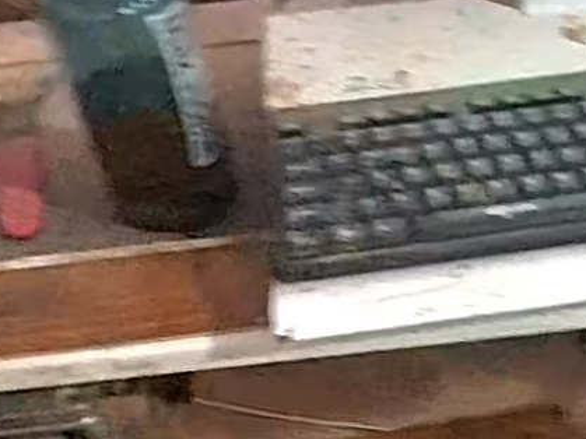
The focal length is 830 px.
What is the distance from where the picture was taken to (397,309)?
44.8cm

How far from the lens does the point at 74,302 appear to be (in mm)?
539

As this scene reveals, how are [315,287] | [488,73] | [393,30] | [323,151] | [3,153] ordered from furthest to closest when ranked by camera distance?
1. [3,153]
2. [393,30]
3. [488,73]
4. [323,151]
5. [315,287]

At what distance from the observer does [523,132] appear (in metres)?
0.495

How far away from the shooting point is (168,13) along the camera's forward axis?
509 millimetres

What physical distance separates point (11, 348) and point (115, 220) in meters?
0.106

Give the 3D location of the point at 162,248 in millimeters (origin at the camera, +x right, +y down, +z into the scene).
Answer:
(-84, 19, 565)

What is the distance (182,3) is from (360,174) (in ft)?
0.479

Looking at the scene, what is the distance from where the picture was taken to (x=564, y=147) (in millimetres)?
480

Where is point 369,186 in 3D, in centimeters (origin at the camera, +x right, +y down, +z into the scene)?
(4.6, -1.9, 48.7)

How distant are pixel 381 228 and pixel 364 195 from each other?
0.089 ft

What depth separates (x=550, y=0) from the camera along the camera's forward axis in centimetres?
61.8

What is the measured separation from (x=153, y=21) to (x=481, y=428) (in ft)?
1.061

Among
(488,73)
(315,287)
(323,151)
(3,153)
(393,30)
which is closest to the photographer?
(315,287)

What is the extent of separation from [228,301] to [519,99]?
0.222 meters

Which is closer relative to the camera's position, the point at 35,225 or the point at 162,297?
the point at 162,297

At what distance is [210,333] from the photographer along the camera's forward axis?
1.685ft

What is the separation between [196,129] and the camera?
1.814 ft

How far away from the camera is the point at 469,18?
2.054 feet

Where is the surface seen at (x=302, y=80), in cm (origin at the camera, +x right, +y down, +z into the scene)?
(0.8, -9.8, 59.8)

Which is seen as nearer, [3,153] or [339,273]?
[339,273]

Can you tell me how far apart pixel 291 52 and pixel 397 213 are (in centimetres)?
20.6

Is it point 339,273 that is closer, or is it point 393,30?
point 339,273
